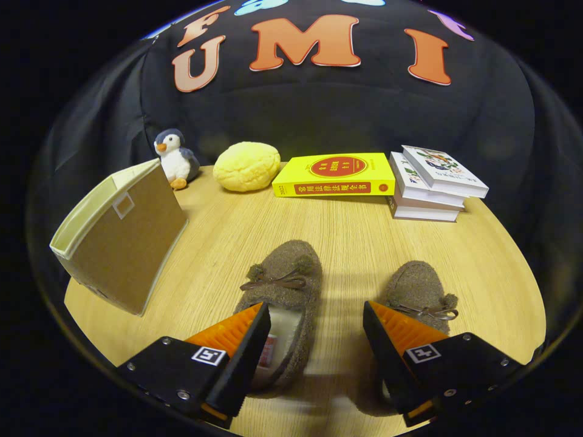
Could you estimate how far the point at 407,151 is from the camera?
0.453 meters

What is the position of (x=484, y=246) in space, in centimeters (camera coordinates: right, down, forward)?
(38.9, 6.0, 25.8)

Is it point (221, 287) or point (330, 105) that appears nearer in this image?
point (221, 287)

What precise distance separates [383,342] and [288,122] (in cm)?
71.6

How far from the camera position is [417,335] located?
0.245 ft

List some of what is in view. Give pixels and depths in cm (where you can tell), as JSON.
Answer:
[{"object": "yellow book", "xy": [336, 175], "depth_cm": 41.3}, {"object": "storage box", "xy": [120, 240]}, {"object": "yellow bun-shaped toy", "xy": [246, 166], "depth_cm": 42.9}, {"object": "table", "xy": [348, 243], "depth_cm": 31.8}, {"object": "plush penguin", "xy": [175, 158], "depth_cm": 51.7}]

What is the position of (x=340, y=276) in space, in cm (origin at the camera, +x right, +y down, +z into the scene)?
(6.7, 9.3, 26.2)

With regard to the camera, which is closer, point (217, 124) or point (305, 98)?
point (305, 98)

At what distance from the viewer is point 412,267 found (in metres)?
0.201

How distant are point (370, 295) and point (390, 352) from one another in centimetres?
17.3

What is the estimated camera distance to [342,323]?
0.656 ft

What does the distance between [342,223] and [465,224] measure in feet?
0.975

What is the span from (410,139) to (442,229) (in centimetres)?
41.3

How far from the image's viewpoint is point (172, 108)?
693 mm

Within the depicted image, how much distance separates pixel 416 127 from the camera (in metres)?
0.504

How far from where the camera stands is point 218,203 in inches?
18.19

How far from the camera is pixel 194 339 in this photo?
3.23 inches

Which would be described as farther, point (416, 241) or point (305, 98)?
point (305, 98)
